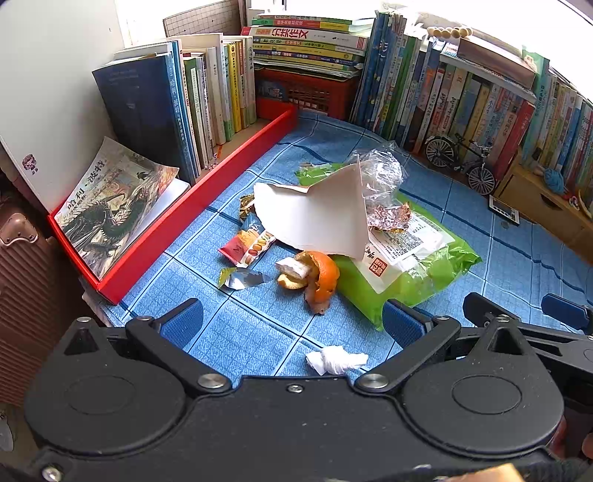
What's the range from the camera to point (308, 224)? Approx. 412 mm
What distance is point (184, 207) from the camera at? Approx. 393 mm
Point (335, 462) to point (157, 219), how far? Approx. 399 mm
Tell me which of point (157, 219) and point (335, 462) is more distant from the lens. Point (157, 219)
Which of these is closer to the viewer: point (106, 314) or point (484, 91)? Point (106, 314)
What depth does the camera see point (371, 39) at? Approx. 392 mm
